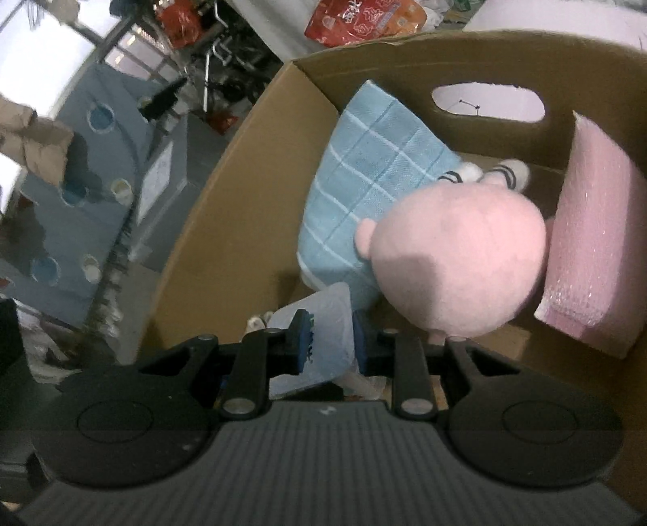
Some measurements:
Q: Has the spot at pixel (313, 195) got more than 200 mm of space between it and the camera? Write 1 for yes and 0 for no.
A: 1
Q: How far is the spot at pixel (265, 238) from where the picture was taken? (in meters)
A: It's roughly 0.244 m from the lens.
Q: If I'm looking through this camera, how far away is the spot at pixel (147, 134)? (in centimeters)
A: Roughly 179.2 cm from the viewpoint.
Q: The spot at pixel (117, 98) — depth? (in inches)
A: Roughly 59.7 in.
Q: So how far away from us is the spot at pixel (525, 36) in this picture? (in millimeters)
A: 100 mm from the camera.
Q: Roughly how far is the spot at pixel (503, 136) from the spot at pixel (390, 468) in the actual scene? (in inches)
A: roughly 8.3 in
